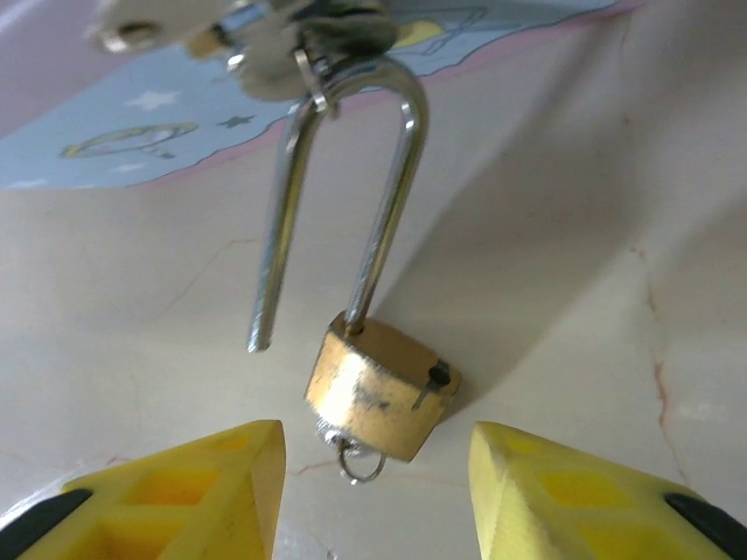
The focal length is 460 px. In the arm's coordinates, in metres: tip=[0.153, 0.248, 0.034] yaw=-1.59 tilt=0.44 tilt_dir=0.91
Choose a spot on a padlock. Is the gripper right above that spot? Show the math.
Padlock: pixel (384, 391)
Going straight down, the gripper lands at: (383, 435)
Offset right in the image ≈ 0.001 m
Offset up in the image ≈ 0.011 m
Image right, in the arm's axes = (cos(yaw), sin(yaw)) = (cos(-1.59), sin(-1.59)) = (-0.019, -1.000)
Image up, in the arm's axes = (-sin(yaw), cos(yaw)) = (1.000, -0.019)
Move = offset right × image right + offset up × image up = 0.001 × (-0.019, -1.000) + 0.011 × (1.000, -0.019) = (0.011, -0.001) m
Goal = tip + move = (0.153, 0.248) + (0.011, -0.001) = (0.164, 0.247) m
Length of the move = √(0.011² + (-0.001)²) = 0.011 m
Lined up (within 0.02 m)? 0.011 < 0.02, so yes
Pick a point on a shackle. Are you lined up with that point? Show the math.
Shackle: pixel (350, 175)
Going straight down, the gripper lands at: (383, 435)
Offset right in the image ≈ -0.014 m
Offset up in the image ≈ 0.055 m
Image right, in the arm's axes = (cos(yaw), sin(yaw)) = (cos(-1.59), sin(-1.59)) = (-0.019, -1.000)
Image up, in the arm's axes = (-sin(yaw), cos(yaw)) = (1.000, -0.019)
Move = offset right × image right + offset up × image up = -0.014 × (-0.019, -1.000) + 0.055 × (1.000, -0.019) = (0.055, 0.013) m
Goal = tip + move = (0.153, 0.248) + (0.055, 0.013) = (0.208, 0.261) m
Length of the move = √(0.055² + 0.013²) = 0.057 m
Lined up (within 0.02 m)? 0.057 ≥ 0.02, so no
